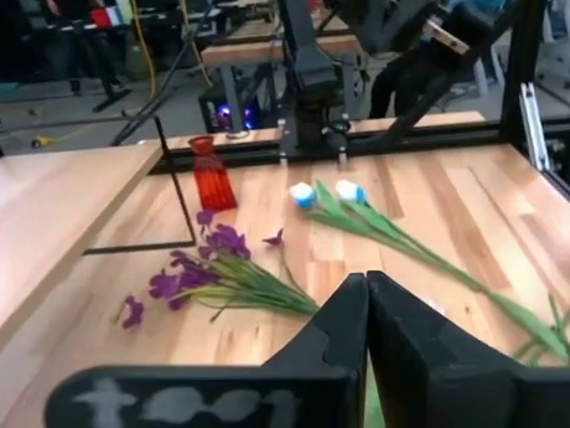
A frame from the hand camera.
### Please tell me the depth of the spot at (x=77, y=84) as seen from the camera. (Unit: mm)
4810 mm.

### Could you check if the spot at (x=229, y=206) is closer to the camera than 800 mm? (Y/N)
Y.

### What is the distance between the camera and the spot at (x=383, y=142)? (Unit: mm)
719 mm.

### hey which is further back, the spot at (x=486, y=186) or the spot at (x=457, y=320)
The spot at (x=486, y=186).

